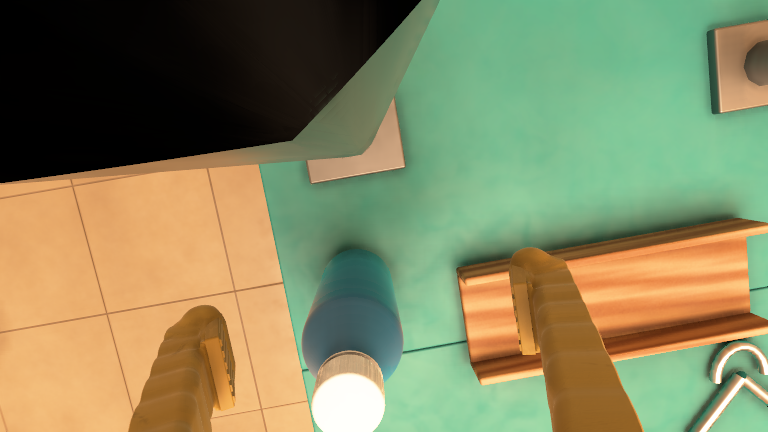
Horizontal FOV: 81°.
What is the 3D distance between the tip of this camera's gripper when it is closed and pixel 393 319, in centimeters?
1.3

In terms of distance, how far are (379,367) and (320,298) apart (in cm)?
6.1

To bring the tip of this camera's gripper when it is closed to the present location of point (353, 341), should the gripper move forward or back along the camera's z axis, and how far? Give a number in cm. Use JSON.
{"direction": "back", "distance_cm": 3.1}

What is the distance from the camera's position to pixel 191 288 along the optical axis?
3.620ft

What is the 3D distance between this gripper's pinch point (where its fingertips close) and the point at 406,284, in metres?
0.113

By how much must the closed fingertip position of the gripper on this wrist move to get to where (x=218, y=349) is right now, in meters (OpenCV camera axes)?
(-0.063, 0.006, -0.042)

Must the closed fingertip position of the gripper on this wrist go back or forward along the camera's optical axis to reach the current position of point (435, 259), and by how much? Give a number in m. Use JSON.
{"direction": "forward", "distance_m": 0.109}

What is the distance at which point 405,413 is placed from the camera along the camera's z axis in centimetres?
35.3

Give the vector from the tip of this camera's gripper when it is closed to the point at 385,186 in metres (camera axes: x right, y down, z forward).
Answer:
(0.007, -0.071, 0.100)

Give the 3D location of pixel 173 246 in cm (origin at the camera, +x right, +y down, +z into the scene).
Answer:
(-51.2, 7.4, 108.8)

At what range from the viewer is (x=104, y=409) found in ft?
3.728

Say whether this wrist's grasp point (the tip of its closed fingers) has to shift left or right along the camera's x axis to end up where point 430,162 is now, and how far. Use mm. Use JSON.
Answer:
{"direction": "right", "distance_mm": 40}

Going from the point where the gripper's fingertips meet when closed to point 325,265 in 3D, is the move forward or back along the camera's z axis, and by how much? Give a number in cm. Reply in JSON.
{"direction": "forward", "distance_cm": 10.6}

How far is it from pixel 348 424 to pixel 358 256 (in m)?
0.145

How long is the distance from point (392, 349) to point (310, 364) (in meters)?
0.040

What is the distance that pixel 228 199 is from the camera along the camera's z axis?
1.078 meters

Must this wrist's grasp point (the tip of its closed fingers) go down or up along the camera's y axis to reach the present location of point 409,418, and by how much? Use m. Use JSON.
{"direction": "down", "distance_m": 0.110}

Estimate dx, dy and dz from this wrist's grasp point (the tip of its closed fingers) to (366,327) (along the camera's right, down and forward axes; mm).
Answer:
(-2, 2, -22)

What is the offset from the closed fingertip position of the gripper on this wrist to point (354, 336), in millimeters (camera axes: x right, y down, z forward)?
(-7, 4, -28)

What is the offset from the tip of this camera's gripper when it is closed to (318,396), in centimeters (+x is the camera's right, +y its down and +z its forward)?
(-1.8, 1.8, -6.1)
